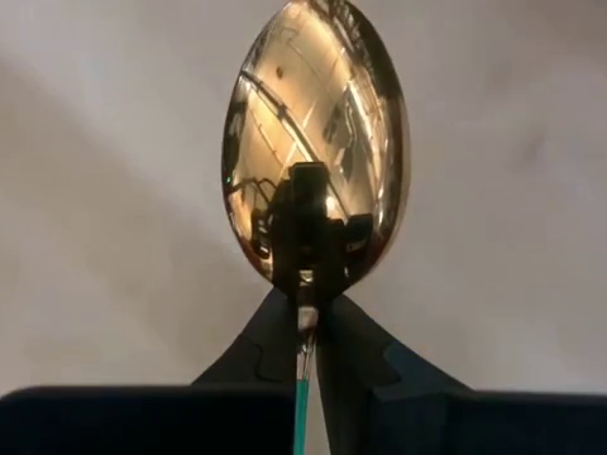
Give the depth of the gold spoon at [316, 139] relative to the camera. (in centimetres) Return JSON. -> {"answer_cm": 8.4}
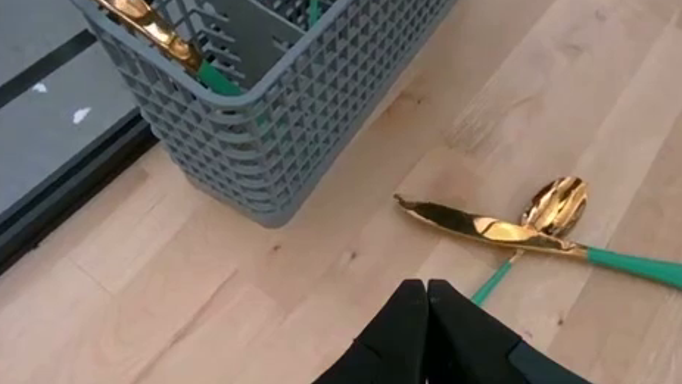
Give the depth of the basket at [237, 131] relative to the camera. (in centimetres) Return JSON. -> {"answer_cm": 23.9}
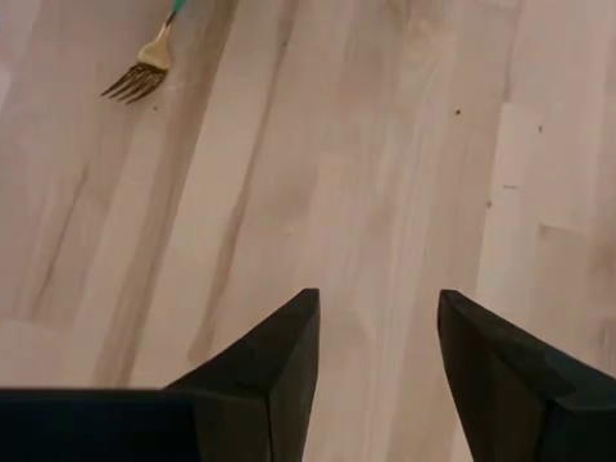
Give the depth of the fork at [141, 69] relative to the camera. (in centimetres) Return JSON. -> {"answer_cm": 33.2}
